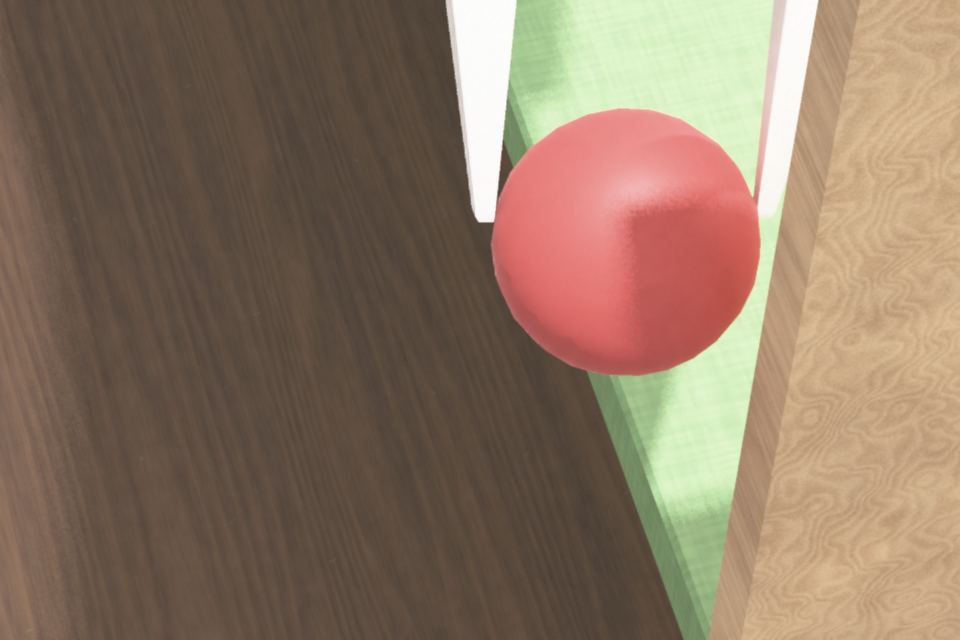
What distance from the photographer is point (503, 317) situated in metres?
2.27

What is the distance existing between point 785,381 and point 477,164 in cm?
10.0

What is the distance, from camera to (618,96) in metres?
1.24

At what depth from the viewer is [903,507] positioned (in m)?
1.00

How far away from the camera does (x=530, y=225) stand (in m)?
0.96

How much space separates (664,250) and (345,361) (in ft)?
4.28

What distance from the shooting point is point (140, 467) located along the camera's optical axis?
2205 mm

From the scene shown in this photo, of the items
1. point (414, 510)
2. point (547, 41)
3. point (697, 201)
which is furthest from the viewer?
point (414, 510)

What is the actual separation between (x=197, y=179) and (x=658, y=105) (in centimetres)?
111.1

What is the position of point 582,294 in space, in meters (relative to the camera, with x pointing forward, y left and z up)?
(0.958, -0.026, 0.006)

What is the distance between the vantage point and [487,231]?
2.31 meters

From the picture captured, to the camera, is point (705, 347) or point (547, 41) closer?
point (705, 347)

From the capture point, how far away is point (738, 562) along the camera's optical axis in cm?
102.4

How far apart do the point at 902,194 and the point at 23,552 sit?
135.4 centimetres

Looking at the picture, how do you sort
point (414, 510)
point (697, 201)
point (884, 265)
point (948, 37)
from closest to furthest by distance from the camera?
point (948, 37), point (884, 265), point (697, 201), point (414, 510)

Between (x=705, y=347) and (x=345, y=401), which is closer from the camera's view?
(x=705, y=347)

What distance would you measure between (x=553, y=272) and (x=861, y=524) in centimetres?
11.6

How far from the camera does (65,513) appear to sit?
218.6cm

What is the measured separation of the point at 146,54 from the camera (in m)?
2.38

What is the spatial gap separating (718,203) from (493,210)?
0.196 ft

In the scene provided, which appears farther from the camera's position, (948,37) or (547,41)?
(547,41)

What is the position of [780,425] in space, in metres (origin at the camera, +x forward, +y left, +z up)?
(0.949, -0.076, -0.027)

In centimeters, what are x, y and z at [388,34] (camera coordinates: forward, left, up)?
(239.2, 5.8, 18.1)
